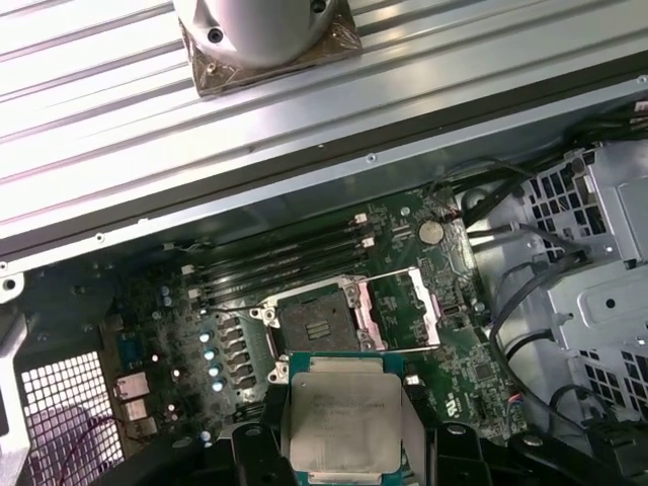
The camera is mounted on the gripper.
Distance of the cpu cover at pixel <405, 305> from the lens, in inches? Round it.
The cpu cover at pixel <405, 305> sits about 13 inches away.
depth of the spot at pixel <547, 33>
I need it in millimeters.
Estimated at 369 millimeters.
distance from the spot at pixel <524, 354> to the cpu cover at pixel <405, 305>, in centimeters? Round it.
11 centimeters or so.
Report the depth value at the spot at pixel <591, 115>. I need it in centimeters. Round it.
Maybe 27 centimeters.
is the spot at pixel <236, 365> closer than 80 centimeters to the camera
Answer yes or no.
Yes
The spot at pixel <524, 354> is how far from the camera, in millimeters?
The camera is 344 millimeters from the spot at pixel <524, 354>.
